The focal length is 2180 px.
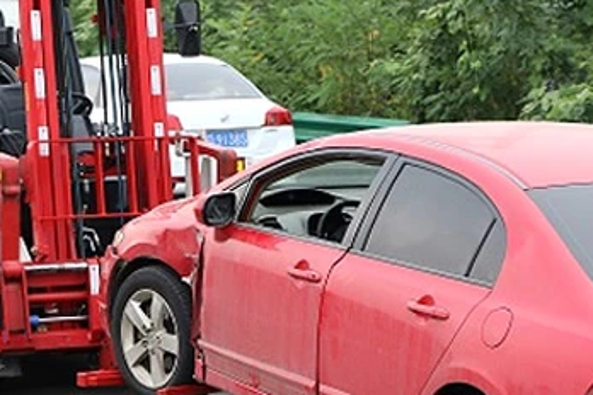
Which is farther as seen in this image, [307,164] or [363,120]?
[363,120]

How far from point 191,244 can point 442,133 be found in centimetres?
151

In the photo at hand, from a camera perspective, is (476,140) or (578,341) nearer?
(578,341)

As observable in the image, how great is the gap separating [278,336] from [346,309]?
1.82 ft

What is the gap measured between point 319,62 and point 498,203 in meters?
17.9

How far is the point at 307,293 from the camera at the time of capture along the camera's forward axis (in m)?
8.91

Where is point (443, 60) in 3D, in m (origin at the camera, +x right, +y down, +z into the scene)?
(1.46, -1.36, 21.75)

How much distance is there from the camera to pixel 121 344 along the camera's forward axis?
10.3 metres

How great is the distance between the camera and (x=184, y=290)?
32.7 feet

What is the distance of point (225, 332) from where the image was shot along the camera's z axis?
31.2ft

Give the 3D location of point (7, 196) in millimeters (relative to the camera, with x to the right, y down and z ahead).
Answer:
(-1511, -5, 11403)

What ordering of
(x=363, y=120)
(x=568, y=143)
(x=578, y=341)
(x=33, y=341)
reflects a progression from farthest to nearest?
(x=363, y=120)
(x=33, y=341)
(x=568, y=143)
(x=578, y=341)

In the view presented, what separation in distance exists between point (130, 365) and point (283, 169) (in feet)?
4.36

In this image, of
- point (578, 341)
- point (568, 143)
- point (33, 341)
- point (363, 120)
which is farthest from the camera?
point (363, 120)

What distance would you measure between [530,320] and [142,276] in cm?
302

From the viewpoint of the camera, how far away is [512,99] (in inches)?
846

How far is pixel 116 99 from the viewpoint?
12214 millimetres

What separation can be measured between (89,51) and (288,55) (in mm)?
11450

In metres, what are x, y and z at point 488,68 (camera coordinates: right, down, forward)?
(1.84, -1.24, 21.04)

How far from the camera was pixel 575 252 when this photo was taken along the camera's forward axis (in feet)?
25.7

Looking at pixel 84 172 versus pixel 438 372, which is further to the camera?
pixel 84 172

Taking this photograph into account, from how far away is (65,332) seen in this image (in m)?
11.5

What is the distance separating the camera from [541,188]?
8.20 metres
